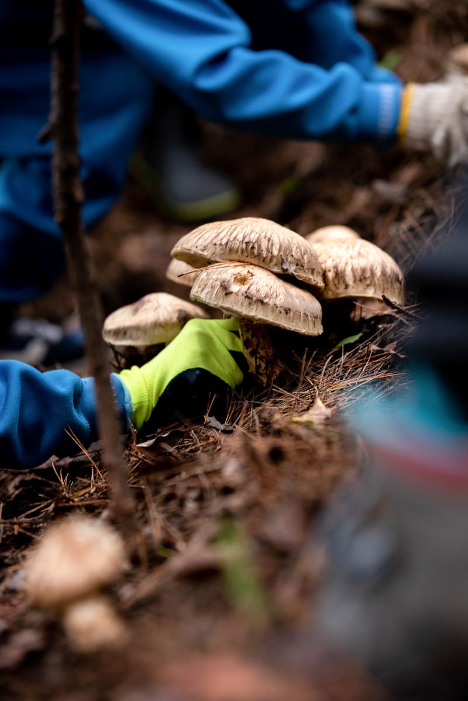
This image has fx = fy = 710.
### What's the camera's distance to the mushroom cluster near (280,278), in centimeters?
62.3

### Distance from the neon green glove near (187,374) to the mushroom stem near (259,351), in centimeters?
6.9

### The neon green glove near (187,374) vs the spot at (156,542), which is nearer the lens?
spot at (156,542)

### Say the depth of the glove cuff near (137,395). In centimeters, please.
66.2

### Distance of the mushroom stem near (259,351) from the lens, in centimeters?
65.4

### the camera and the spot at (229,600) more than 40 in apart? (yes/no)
No

